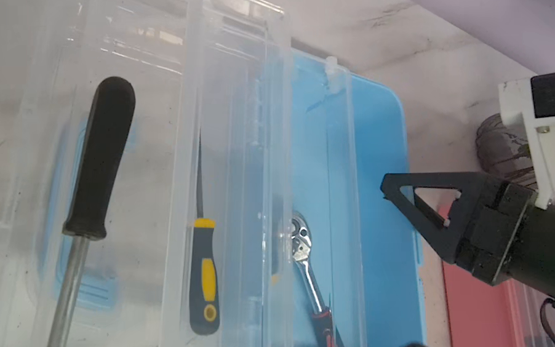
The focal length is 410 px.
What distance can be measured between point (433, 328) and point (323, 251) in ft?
0.52

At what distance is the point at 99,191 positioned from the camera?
0.741 ft

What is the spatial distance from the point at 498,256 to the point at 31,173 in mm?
327

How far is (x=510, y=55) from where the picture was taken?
2.449ft

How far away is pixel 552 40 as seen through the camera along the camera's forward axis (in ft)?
2.34

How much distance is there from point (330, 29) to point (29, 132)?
0.35 m

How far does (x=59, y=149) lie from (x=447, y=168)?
1.524ft

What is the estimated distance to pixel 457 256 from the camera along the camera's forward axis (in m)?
0.33

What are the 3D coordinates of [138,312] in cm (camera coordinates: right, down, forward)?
(-10.4, 9.5, 29.9)

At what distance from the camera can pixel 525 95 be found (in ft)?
1.14

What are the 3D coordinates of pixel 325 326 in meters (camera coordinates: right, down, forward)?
(0.037, 0.126, 0.401)

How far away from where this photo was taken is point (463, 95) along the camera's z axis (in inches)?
24.87

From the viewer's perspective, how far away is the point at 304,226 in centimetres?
40.8

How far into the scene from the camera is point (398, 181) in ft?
1.25

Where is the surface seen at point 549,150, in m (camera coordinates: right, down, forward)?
(0.187, -0.018, 0.338)

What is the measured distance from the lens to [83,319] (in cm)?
27.5
